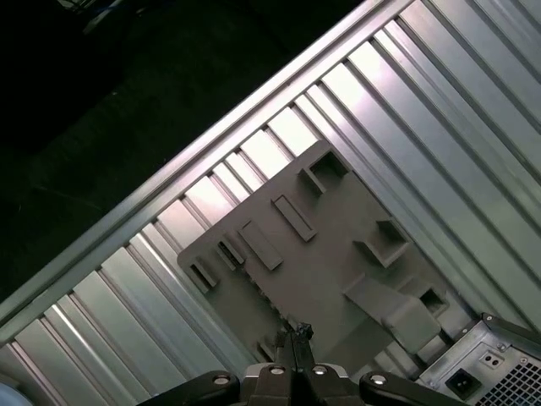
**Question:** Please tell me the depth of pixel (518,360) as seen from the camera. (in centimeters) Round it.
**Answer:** ~30 cm

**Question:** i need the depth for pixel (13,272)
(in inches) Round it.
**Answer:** ~44 in

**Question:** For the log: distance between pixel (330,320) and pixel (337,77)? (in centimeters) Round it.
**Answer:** ~27 cm

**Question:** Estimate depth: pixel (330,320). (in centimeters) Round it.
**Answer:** ~36 cm

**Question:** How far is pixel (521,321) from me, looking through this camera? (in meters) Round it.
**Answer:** ~0.37 m

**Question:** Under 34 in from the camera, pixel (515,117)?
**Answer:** yes

